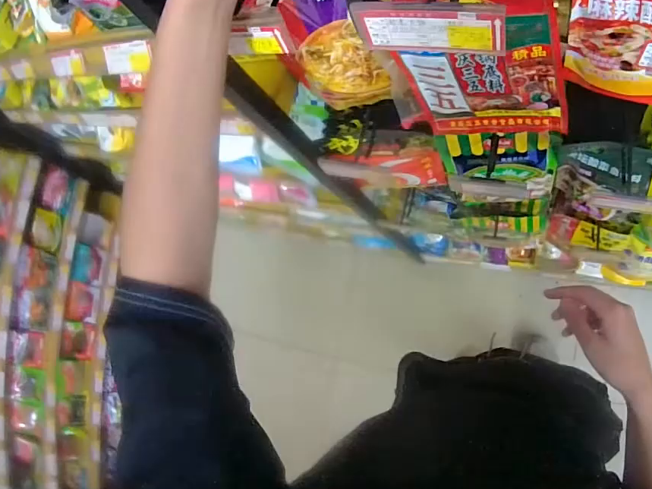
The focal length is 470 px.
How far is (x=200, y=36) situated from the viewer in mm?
269

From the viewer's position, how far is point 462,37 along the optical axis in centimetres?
27.3

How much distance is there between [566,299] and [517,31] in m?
0.290

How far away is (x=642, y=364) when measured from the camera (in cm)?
38.6

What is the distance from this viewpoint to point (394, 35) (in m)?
0.293

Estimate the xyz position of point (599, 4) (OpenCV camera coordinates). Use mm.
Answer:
(265, -240, 361)

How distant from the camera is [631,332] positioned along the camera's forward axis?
1.303 ft

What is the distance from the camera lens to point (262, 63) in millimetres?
605

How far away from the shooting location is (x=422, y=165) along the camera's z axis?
777 millimetres

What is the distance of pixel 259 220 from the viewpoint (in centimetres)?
170.9

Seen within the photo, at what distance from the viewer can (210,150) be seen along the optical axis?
1.063 feet

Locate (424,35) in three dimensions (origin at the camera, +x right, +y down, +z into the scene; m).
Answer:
(0.062, -0.139, 0.283)

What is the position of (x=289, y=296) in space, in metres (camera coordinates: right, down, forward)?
(-0.132, 0.184, 1.657)
